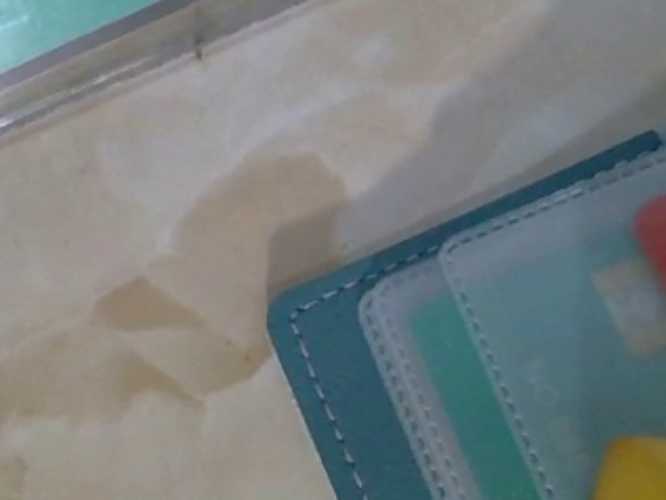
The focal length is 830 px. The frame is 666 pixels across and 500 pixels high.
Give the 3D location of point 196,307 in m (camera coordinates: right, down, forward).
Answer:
(-0.020, 0.008, 0.118)

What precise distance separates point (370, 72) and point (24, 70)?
5.2 cm

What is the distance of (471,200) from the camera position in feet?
0.390

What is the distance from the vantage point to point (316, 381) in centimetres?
11.1

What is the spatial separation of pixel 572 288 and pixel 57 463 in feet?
0.239

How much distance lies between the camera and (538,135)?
0.120 m

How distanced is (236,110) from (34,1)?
3.3cm

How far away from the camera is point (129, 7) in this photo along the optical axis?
11.6cm

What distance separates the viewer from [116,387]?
0.117m

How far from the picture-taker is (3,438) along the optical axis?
0.381 ft

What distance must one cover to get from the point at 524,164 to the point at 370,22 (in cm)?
3.1

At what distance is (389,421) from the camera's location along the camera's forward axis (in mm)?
108

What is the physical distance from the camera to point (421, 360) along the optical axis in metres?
0.108

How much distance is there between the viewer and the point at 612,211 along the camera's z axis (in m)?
0.110

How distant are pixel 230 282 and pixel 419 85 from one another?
4.0 cm

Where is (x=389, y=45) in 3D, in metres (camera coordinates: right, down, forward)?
(0.008, -0.031, 0.123)

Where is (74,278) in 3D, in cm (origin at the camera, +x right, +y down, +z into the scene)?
(-3.8, 0.4, 12.0)

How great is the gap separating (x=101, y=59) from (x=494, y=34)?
0.059 meters
